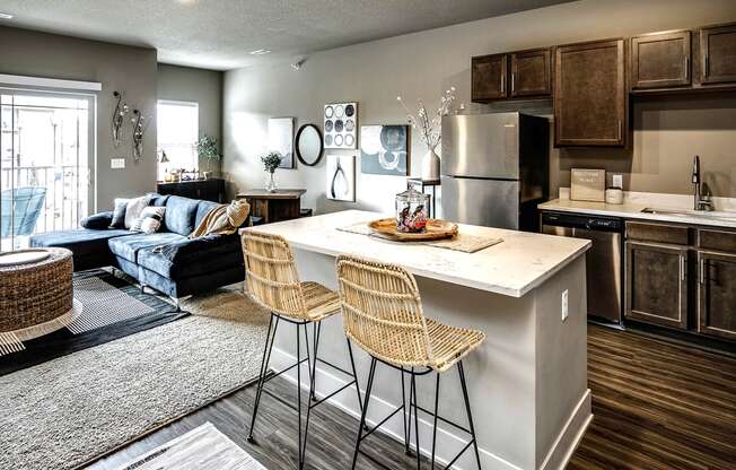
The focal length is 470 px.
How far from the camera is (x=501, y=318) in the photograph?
1.93 metres

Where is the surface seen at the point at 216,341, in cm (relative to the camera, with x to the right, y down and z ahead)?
(-115, 81, 355)

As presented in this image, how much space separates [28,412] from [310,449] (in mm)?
1617

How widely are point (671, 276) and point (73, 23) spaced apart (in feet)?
21.0

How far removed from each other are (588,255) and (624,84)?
139 centimetres

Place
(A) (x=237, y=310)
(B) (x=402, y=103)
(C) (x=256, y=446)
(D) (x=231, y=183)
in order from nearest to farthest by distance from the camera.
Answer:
(C) (x=256, y=446) → (A) (x=237, y=310) → (B) (x=402, y=103) → (D) (x=231, y=183)

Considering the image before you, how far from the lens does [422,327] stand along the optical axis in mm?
1623

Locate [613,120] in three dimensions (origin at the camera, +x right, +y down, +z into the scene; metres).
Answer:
(2.00, -0.94, 3.83)

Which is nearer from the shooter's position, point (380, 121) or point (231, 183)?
point (380, 121)

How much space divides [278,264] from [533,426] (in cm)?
125

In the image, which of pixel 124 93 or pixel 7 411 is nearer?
pixel 7 411

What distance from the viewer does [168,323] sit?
3930 mm

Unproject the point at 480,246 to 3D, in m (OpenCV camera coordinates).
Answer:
(0.53, 0.06, 2.20)

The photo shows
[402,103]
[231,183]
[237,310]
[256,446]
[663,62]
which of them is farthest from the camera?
[231,183]

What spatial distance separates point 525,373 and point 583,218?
2346 mm

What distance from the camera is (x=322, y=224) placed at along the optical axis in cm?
288

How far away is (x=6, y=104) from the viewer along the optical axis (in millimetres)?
5555

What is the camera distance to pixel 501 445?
6.50ft

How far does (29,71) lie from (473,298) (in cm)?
618

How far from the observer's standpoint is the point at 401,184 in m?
5.69

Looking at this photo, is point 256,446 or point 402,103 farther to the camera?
point 402,103

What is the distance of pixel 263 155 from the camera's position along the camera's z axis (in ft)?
24.9

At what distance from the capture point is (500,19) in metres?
4.71
